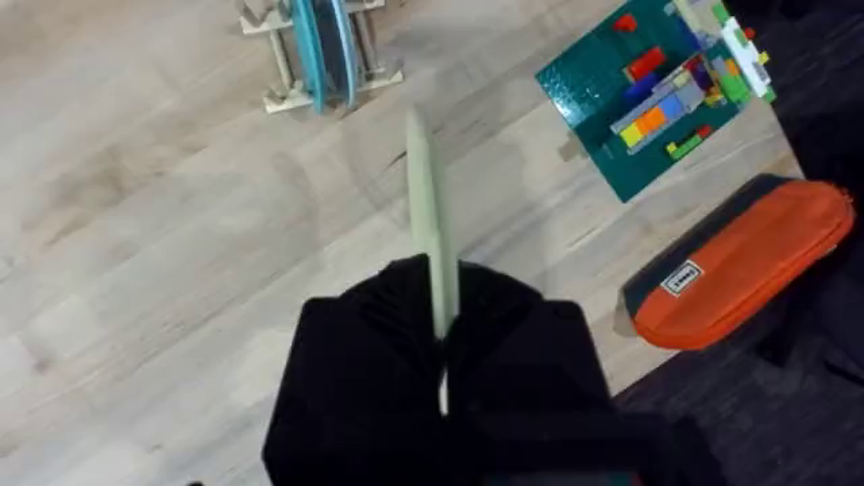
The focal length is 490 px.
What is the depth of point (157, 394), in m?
0.480
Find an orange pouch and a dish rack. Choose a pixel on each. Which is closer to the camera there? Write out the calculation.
Orange pouch: at (743, 263), depth ≈ 45.4 cm
Dish rack: at (317, 61), depth ≈ 34.7 cm
Comparison: 34.7 < 45.4
Closer to the camera: dish rack
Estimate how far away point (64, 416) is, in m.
0.472
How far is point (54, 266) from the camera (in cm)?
45.1
